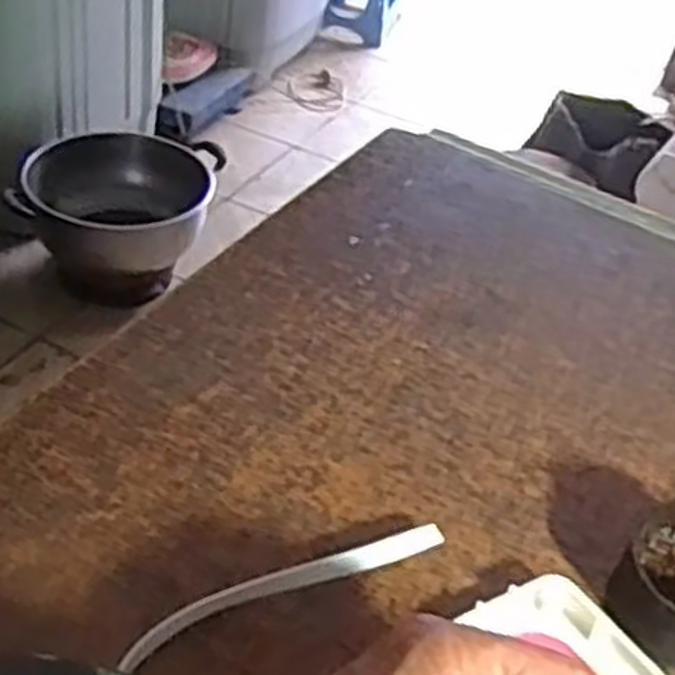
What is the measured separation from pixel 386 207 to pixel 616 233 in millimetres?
139

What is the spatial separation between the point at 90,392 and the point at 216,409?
5.8 cm

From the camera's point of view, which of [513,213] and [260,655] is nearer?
[260,655]

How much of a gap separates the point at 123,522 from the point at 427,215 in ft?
0.97

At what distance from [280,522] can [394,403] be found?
96 millimetres

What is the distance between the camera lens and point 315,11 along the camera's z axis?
259.1 cm

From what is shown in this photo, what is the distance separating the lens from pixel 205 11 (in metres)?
2.23

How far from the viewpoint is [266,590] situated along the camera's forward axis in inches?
15.71

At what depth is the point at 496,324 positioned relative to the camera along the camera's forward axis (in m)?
0.56

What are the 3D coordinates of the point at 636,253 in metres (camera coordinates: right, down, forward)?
(0.173, -0.049, 0.635)

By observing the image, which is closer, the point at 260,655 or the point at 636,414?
the point at 260,655

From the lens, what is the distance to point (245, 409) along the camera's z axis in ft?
1.57

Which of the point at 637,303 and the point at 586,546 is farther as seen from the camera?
the point at 637,303

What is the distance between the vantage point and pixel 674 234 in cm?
67.4

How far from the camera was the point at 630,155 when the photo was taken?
6.756 ft

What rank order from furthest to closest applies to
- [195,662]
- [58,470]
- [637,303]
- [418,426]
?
[637,303] → [418,426] → [58,470] → [195,662]

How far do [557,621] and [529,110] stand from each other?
2417mm

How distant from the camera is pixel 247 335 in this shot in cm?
51.7

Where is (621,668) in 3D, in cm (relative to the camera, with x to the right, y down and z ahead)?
(10.3, 12.1, 39.3)

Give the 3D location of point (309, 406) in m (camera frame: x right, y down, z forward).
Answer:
(-0.014, 0.033, 0.490)

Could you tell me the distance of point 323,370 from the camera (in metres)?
0.51

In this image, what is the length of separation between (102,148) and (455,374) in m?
1.35

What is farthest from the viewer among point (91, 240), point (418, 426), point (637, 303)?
point (91, 240)
